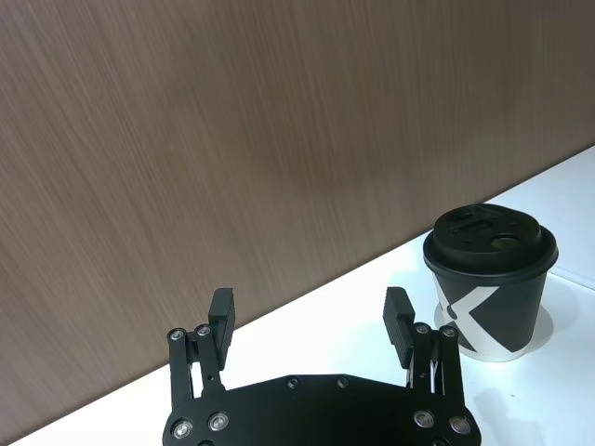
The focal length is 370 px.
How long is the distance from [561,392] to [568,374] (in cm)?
1.8

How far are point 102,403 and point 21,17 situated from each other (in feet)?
1.126

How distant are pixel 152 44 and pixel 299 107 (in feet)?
0.473

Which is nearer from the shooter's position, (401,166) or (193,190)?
(193,190)

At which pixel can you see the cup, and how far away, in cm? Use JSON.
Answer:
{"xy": [489, 293], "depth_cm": 25.0}

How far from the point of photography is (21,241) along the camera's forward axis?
0.980 feet

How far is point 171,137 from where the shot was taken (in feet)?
1.069

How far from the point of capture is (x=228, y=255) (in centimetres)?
38.5

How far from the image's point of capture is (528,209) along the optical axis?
1.557 ft

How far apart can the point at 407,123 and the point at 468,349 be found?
26.1cm

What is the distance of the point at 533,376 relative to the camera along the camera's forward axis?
0.272 metres

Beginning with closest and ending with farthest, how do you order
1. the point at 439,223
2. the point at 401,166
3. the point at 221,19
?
1. the point at 439,223
2. the point at 221,19
3. the point at 401,166

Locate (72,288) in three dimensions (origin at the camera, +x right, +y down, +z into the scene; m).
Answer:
(-0.202, 0.058, 0.327)

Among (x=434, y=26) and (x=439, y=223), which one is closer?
(x=439, y=223)

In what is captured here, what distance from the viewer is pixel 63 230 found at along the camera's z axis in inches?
12.21

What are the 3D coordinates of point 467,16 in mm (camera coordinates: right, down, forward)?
(199, -243, 422)

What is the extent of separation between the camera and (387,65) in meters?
0.397

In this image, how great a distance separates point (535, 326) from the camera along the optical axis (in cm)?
31.0
